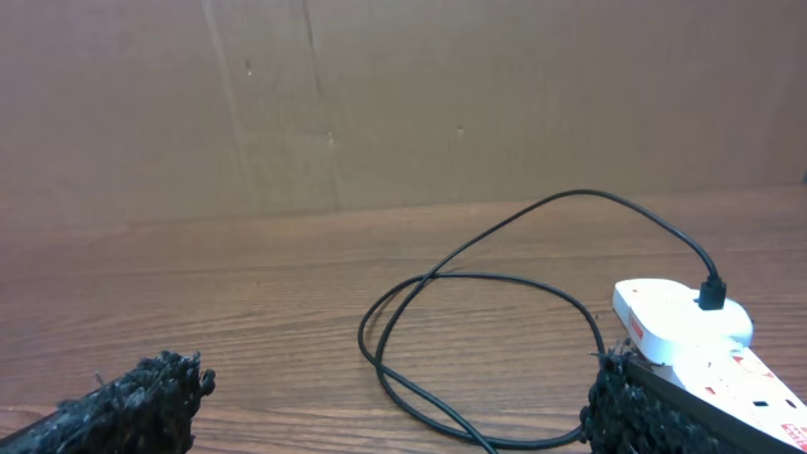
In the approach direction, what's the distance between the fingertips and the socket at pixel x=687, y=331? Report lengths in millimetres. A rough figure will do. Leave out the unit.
146

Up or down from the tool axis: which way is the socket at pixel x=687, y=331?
down

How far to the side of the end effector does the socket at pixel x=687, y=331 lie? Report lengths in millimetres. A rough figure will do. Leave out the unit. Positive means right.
191

